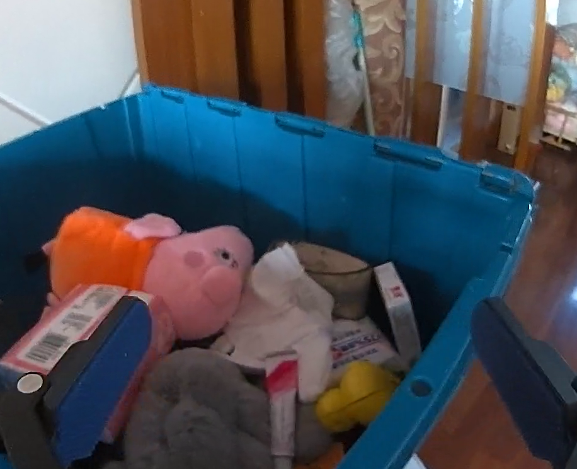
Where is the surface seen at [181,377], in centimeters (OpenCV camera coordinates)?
(-6.9, 9.3, 23.2)

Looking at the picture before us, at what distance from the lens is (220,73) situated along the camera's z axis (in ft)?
2.542

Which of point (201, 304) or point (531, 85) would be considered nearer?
point (201, 304)

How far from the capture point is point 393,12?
3.101ft

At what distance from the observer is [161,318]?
0.276 metres

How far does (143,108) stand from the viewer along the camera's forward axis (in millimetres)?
544

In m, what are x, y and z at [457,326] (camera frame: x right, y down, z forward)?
(0.078, 0.045, 0.167)

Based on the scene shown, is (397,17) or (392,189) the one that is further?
(397,17)

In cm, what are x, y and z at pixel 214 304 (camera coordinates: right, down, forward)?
(-5.7, 5.5, 29.5)

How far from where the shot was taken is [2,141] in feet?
2.091

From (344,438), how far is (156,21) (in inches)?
29.73

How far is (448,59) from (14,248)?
131.5cm

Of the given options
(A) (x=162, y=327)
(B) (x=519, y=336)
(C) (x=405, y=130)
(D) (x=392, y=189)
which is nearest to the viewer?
(B) (x=519, y=336)

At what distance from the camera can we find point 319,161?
36.6 cm

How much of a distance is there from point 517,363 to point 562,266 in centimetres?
200.5

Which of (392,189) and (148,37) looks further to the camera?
(148,37)

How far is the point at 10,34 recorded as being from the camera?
0.549m

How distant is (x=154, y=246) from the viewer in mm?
308

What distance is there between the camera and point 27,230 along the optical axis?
0.475 metres

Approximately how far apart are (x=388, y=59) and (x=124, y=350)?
1.118 meters

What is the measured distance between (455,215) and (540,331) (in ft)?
4.659

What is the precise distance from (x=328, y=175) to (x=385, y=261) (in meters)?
0.100

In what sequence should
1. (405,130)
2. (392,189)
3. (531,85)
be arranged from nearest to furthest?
(392,189) → (531,85) → (405,130)
